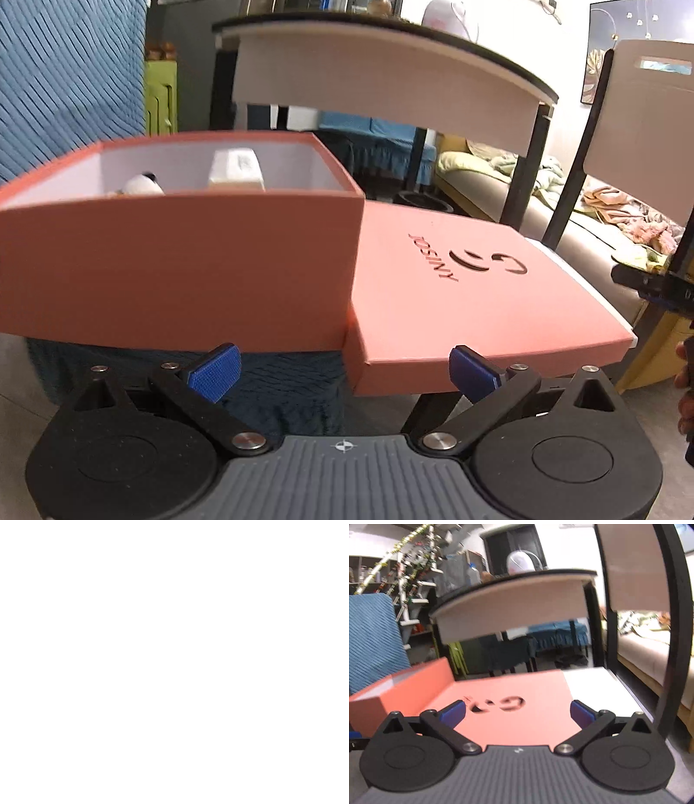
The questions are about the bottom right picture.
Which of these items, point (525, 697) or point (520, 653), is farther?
point (520, 653)

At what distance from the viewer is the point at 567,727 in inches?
8.11

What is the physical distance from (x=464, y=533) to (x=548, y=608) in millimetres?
2343

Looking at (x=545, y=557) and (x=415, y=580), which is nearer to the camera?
(x=415, y=580)

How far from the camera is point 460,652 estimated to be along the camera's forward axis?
1956 millimetres

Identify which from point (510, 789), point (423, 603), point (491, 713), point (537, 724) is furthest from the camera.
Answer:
point (423, 603)

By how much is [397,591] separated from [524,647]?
136.0 cm

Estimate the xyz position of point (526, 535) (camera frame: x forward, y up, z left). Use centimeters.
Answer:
(200.3, 208.2, -15.1)

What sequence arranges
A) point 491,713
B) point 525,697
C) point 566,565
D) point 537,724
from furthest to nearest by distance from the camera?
point 566,565, point 525,697, point 491,713, point 537,724

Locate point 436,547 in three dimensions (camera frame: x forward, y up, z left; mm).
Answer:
(1489, 1519, 1064)

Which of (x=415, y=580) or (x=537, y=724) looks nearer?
(x=537, y=724)

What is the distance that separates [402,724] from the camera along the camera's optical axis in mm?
64

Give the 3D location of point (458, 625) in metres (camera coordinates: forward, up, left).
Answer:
(0.676, 0.173, 0.265)

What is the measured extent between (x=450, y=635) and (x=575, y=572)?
1.976 feet

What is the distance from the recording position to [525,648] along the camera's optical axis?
4.080ft

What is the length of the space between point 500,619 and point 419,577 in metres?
1.422

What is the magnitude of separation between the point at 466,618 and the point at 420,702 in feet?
1.419

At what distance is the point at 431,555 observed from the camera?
143.4cm

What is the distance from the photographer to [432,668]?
40.8cm

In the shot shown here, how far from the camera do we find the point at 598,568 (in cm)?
183.7

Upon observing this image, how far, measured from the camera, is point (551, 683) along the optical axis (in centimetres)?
35.9

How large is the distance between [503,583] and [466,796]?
1.800 ft

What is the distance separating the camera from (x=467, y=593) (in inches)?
20.57
